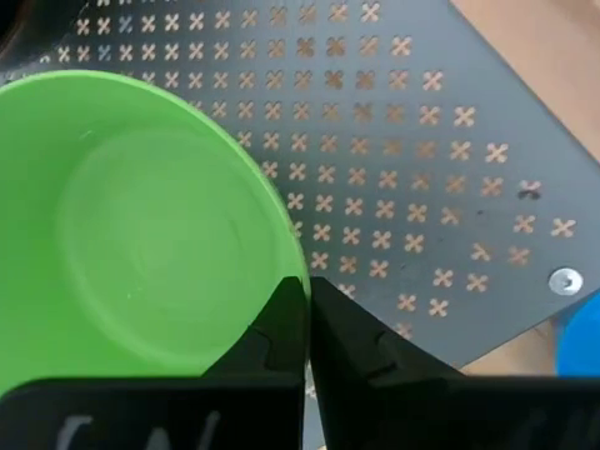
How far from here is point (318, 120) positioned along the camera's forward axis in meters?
0.15

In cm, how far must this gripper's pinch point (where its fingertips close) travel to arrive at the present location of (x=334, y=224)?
5.3

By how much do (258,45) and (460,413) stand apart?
0.485 feet

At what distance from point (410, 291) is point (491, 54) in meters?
0.08

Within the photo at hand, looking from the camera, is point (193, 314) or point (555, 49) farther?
point (555, 49)

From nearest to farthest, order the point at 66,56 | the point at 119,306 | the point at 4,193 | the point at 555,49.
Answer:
the point at 4,193
the point at 119,306
the point at 66,56
the point at 555,49

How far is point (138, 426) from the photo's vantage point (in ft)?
0.11

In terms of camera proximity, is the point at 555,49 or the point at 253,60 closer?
the point at 253,60

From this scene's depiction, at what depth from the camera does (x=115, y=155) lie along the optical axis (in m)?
0.14

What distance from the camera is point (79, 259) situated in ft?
0.49

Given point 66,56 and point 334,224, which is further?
point 66,56

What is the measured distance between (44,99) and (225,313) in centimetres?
8.9

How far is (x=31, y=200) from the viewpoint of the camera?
13.5 centimetres

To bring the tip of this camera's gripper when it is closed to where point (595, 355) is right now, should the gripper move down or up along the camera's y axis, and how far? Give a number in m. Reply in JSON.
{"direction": "down", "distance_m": 0.057}

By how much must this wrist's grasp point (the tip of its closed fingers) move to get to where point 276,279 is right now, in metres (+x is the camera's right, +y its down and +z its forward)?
(-0.010, -0.002, 0.026)

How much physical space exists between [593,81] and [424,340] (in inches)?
8.39

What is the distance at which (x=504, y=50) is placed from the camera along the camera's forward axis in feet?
0.88

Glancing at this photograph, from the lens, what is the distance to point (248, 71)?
157 millimetres

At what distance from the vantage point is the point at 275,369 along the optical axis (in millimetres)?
60

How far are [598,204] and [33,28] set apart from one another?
18.8 cm

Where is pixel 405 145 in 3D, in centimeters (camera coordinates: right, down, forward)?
(3.7, -2.8, 14.6)

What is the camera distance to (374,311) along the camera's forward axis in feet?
0.52

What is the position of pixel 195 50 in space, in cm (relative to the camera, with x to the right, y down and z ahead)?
(-4.2, -7.0, 16.1)

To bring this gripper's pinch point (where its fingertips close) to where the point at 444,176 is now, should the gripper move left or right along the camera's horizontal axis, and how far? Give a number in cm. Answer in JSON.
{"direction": "right", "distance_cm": 4.8}

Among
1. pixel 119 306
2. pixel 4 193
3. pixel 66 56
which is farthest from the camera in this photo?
pixel 66 56

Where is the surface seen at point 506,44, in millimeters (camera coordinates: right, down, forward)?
(131, -115, 267)

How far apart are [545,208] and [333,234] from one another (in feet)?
0.23
